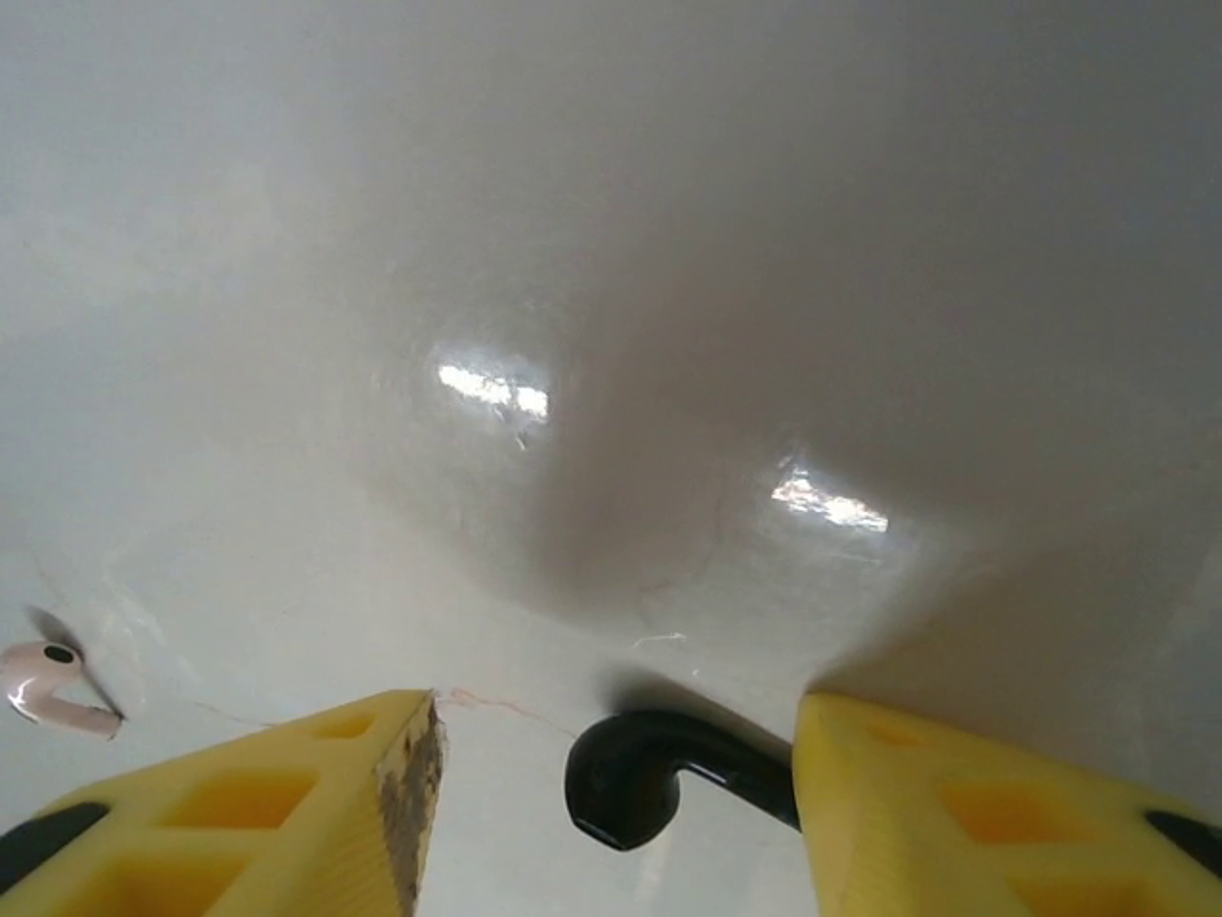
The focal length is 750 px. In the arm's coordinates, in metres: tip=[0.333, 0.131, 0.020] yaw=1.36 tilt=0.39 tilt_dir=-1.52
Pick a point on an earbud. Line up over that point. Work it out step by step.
Earbud: pixel (35, 669)
Where the gripper would land: (624, 712)
Offset right in the picture ≈ -0.143 m
Offset up in the picture ≈ -0.053 m, after correcting for the viewing angle (in raw pixels, the point is above the landing spot)
Picture right, in the arm's axes = (cos(yaw), sin(yaw)) = (cos(1.36), sin(1.36)) = (0.209, 0.978)
Picture up, in the arm's axes = (-sin(yaw), cos(yaw)) = (-0.978, 0.209)
Move = offset right × picture right + offset up × picture up = -0.143 × (0.209, 0.978) + (-0.053) × (-0.978, 0.209) = (0.022, -0.151) m
Target = tip + move = (0.333, 0.131) + (0.022, -0.151) = (0.355, -0.020) m
Length of the move = √(0.022² + (-0.151)²) = 0.153 m
Already lined up (within 0.02 m)? 0.153 ≥ 0.02, so no
